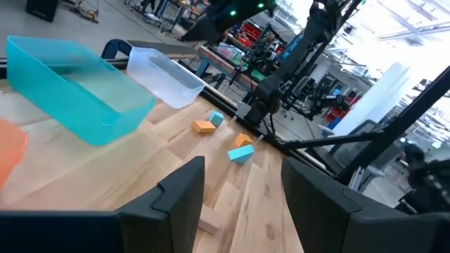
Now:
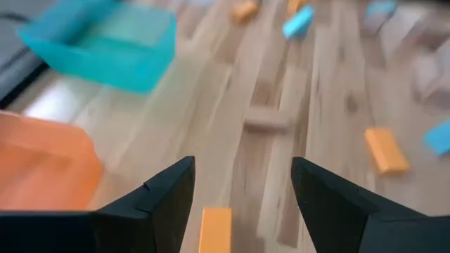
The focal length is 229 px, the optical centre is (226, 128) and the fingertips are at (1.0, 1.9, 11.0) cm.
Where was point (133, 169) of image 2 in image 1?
[45, 206]
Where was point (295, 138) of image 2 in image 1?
[221, 243]
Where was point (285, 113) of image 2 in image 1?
[217, 216]
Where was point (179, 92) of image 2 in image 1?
[127, 159]
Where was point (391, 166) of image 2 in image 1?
out of view
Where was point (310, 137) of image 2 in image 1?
[234, 246]
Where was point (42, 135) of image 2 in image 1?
out of view
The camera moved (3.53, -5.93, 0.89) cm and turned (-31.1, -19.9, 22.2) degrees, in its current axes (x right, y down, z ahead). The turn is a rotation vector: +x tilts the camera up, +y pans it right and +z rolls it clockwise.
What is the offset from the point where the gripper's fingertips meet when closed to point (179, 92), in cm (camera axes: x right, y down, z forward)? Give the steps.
Match in image 1: (127, 159)
Lens distortion: small
Corrected for the turn = (127, 159) rotated by (31.1, 19.9, -22.2) degrees = (204, 54)
Parallax in y = 54 - 92 = -38 px
Pixels from centre = 54 - 128 = -74 px
Depth = (focal length · move down - pixels from centre · move ahead) / parallax = (229 · (-5.93) - (-74) · 0.89) / (-38) = (-1357.97 - (-65.86)) / (-38) = -1292.11 / (-38) = 34.0 cm
Right of the camera = (x - centre x) · depth / focal length = (179 - 226) · 34.0 / 229 = -7.0 cm
Down from the camera = (y - centre y) · depth / focal length = (92 - 128) · 34.0 / 229 = -5.3 cm
Offset = (right, down, depth) - fingertips = (-7.0, -5.3, 34.0) - (1.0, 1.9, 11.0) = (-8.0, -7.2, 23.0) cm
Between the fingers? no
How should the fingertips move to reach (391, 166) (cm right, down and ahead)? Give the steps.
Match in image 1: out of view, so can't triangulate
Depth by eye ≈ 28.0 cm
Right of the camera ≈ 20.5 cm
Down from the camera ≈ 4.8 cm
Offset = (right, down, depth) - fingertips = (20.5, 4.8, 28.0) - (1.0, 1.9, 11.0) = (19.5, 2.9, 17.0) cm
Between the fingers? no
